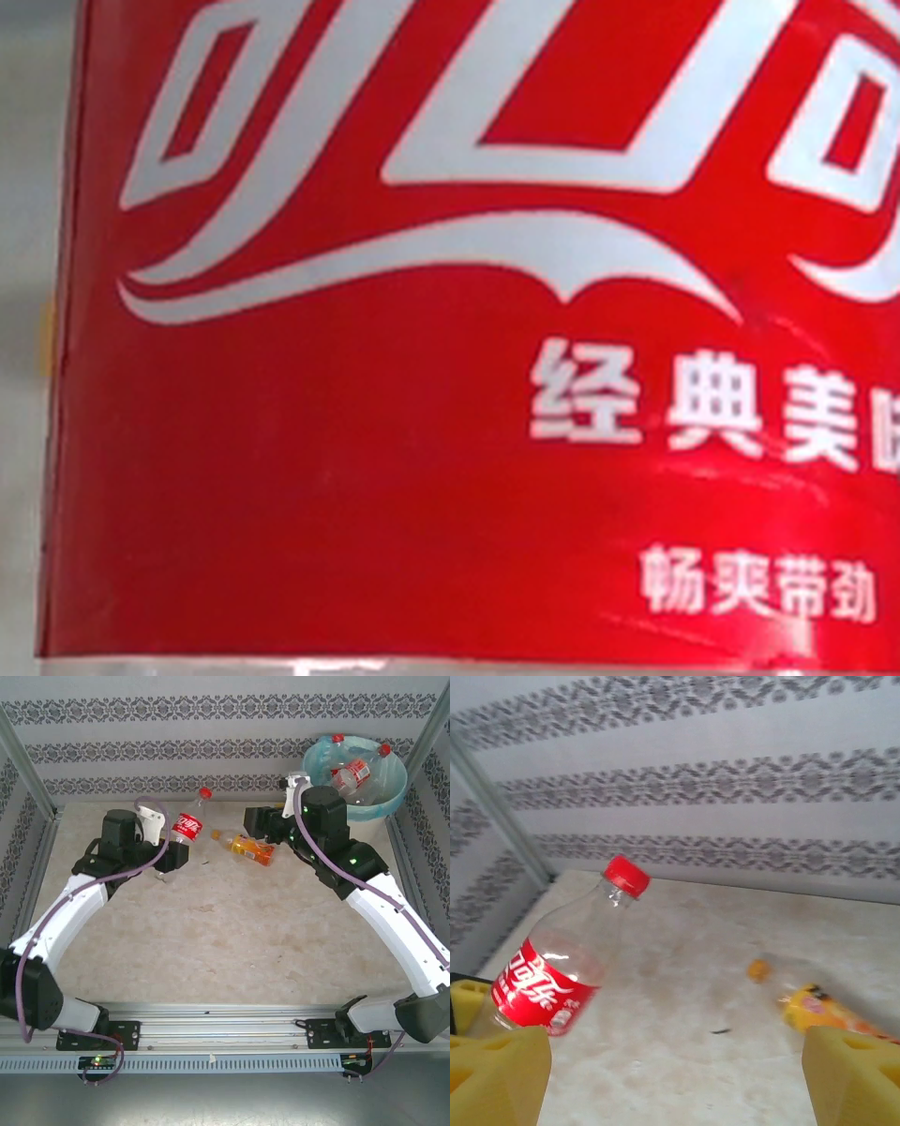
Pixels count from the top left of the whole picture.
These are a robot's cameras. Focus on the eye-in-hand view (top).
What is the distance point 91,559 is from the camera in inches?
2.52

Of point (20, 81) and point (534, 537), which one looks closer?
point (534, 537)

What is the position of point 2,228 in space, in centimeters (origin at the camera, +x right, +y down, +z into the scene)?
(-16.0, -3.8, 44.1)

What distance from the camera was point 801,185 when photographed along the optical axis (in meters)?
0.064

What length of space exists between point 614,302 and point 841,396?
0.014m

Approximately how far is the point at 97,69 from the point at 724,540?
0.047m

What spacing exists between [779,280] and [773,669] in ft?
0.065

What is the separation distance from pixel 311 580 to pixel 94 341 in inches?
0.83

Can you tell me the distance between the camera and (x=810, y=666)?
0.059 meters

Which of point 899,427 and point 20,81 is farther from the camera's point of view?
point 20,81

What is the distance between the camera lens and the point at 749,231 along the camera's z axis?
0.062 metres

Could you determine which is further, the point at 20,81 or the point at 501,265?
the point at 20,81

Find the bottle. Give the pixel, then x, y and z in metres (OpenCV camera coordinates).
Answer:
[492, 262], at (0.002, -0.004, 0.059)

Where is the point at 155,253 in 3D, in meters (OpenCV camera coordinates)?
(-0.016, -0.004, 0.065)

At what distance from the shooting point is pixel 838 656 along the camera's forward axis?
60 mm

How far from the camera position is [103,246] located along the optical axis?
0.229 feet

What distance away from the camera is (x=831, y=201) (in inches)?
2.55

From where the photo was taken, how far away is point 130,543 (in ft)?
0.202
